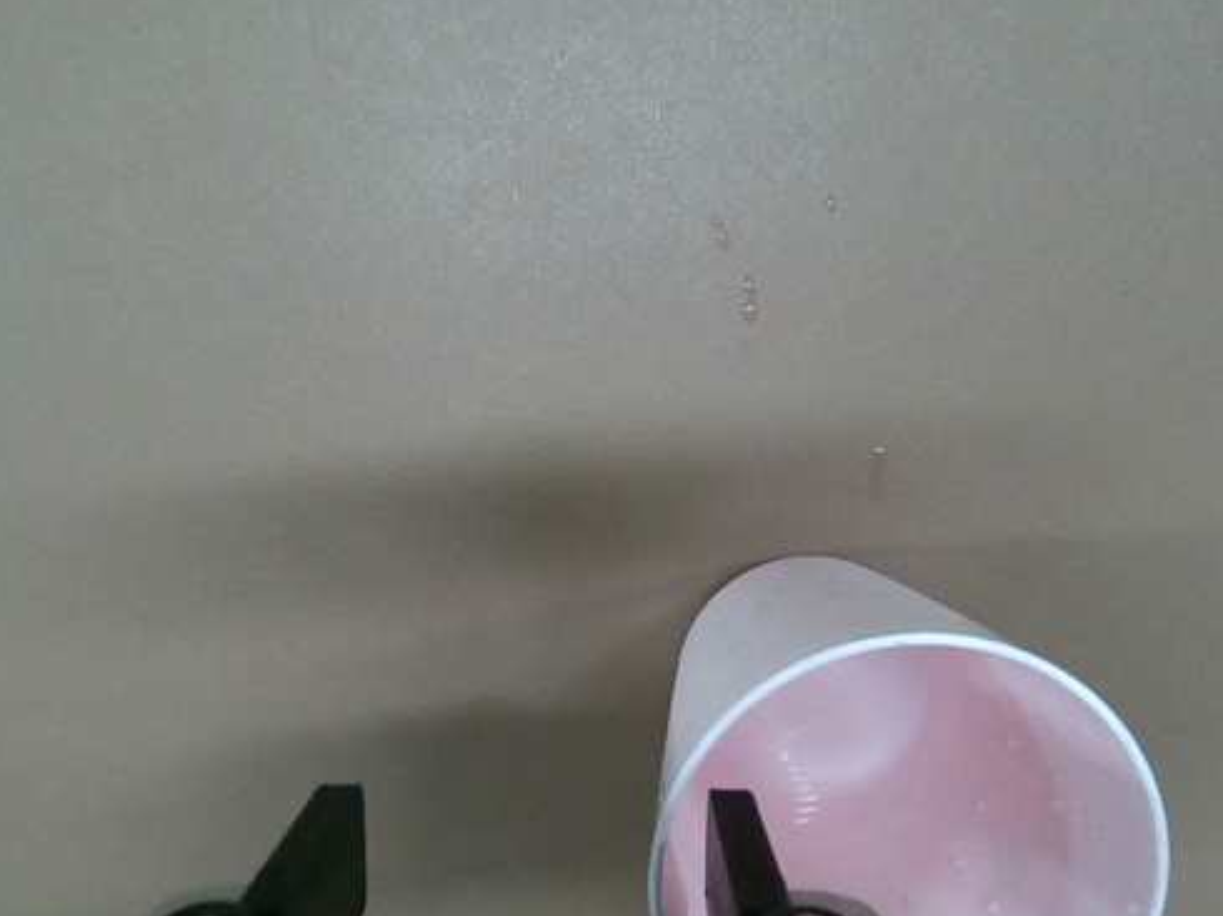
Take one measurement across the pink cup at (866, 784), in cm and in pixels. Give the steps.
Real span ≈ 7.0 cm
Opposite edges: (660, 790), (1152, 776)
Span in pixels = √((1152 − 660)² + (790 − 776)²) = 492 px
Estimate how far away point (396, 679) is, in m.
0.22
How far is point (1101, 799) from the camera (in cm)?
14.9
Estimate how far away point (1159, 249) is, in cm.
20.2
